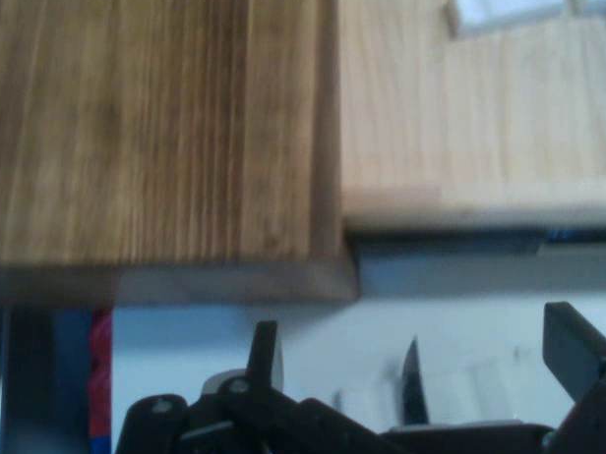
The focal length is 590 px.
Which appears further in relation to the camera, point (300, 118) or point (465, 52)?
point (465, 52)

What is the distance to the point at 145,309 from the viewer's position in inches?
16.32

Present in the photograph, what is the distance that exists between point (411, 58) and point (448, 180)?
9.6cm

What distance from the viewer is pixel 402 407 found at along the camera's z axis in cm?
35.6

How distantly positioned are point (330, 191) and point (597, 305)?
20.8 centimetres

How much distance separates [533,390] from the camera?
366mm

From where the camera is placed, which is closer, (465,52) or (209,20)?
(209,20)

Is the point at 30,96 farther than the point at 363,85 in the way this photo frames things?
No

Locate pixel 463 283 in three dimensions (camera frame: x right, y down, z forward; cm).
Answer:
(10.6, 3.7, 39.3)

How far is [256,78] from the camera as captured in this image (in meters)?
0.302

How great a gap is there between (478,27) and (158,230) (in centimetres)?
28.0

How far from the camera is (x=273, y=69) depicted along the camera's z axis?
303 mm

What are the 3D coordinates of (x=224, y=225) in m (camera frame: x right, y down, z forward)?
(-0.037, -0.001, 0.283)

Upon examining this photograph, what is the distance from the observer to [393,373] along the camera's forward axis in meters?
0.379

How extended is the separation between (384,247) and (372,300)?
2.78 inches

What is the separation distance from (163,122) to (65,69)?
2.55 inches

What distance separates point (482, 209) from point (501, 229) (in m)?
0.026

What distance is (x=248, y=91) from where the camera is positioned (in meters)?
0.301

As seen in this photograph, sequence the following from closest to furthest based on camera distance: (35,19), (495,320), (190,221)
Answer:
(190,221) < (35,19) < (495,320)

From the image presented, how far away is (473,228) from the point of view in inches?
12.51

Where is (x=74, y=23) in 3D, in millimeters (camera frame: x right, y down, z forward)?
(-124, -110, 325)

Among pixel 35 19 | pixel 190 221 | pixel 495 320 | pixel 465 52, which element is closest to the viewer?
pixel 190 221

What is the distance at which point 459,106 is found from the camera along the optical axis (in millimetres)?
414
